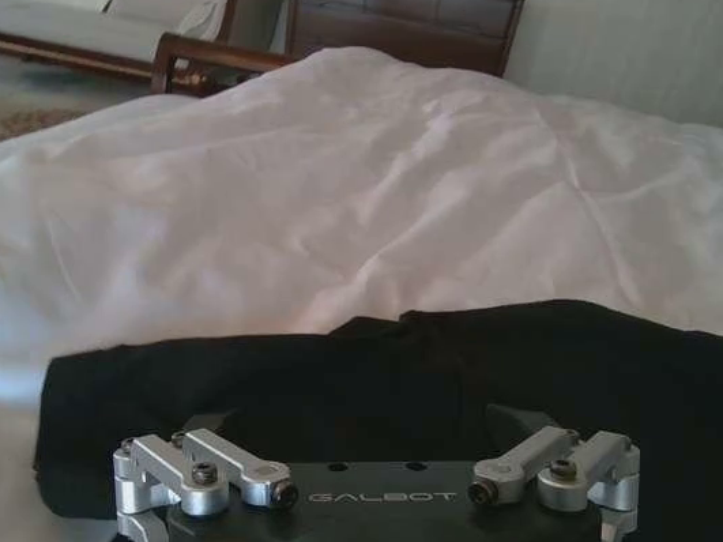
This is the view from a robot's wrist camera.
Input: Can you tell me whether the surface at x=565, y=387 or the surface at x=234, y=138 is closer to the camera?
Output: The surface at x=565, y=387
Input: Given the surface at x=533, y=346 and the surface at x=364, y=155, return the one closer to the camera.
Output: The surface at x=533, y=346
Input: how about the surface at x=349, y=380, is it farther than 0.16 m from the camera
True or false?
Output: True
Input: Estimate the camera's range to the surface at x=60, y=406. Answer in meters. A rough figure will do.
Output: Around 0.21 m
Input: Give me the range from the camera to the surface at x=692, y=230. Answer in meters. A rough figure will do.
Output: Around 0.55 m
Input: how far the surface at x=565, y=387 from the surface at x=60, y=406
Answer in meters. A rough figure will do.
Output: Around 0.23 m
